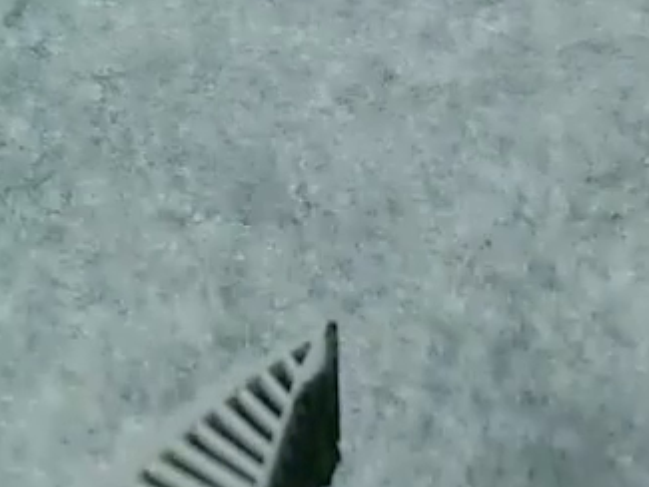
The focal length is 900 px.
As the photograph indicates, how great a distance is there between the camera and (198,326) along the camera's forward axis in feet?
0.73

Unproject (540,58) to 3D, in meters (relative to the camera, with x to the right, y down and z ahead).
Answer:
(0.060, -0.051, 0.243)

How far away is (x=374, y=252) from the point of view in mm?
224

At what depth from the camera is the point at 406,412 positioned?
20.4cm

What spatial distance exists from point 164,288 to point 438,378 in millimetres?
72

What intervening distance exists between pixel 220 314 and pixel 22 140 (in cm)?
8.1

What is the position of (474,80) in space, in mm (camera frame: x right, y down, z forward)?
(41, -45, 243)

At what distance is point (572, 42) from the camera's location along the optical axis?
244 mm

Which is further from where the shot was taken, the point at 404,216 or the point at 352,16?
the point at 352,16

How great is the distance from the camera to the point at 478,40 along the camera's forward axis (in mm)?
249

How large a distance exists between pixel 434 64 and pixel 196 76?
6.8cm

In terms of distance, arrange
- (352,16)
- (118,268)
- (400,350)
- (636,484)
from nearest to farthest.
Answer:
1. (636,484)
2. (400,350)
3. (118,268)
4. (352,16)

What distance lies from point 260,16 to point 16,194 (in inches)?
3.30

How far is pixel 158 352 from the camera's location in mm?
222

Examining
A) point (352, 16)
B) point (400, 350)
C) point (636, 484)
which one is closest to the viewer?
point (636, 484)

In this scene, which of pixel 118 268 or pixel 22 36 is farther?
pixel 22 36

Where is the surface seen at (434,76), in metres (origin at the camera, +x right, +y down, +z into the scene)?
(0.030, -0.046, 0.246)

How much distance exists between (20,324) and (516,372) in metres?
0.12

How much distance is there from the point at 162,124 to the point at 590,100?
11.7cm

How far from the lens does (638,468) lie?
0.623 feet

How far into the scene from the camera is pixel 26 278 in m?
0.24

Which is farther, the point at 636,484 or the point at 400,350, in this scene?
the point at 400,350

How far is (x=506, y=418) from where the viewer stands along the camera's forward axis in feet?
0.66
